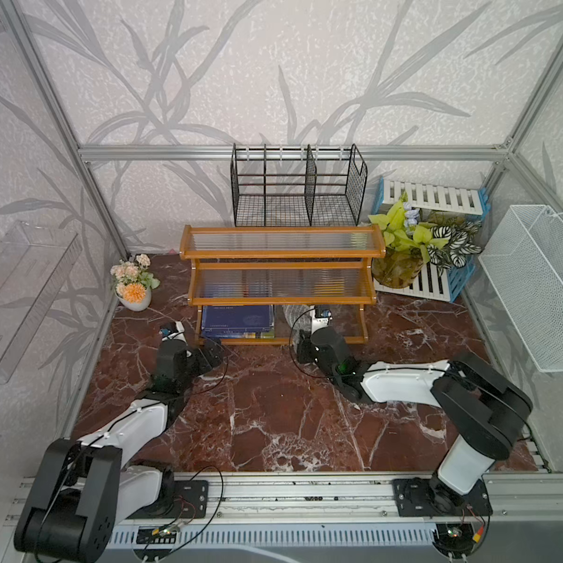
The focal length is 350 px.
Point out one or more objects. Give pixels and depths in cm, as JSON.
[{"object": "black wire rack", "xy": [272, 185], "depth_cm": 106.3}, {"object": "white slatted crate blue frame", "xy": [432, 202], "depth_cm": 98.7}, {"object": "flower pot with orange flowers", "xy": [133, 285], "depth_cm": 99.3}, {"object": "aluminium base rail", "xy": [541, 494], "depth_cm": 77.1}, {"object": "green potted plant", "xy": [407, 244], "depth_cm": 92.8}, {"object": "variegated dark leaf plant", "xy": [459, 232], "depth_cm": 91.3}]
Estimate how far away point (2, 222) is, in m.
0.725
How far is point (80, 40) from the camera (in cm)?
77.2
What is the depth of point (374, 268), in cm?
113.4
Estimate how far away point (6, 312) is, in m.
0.741
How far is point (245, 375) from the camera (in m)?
0.943
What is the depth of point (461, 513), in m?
0.730
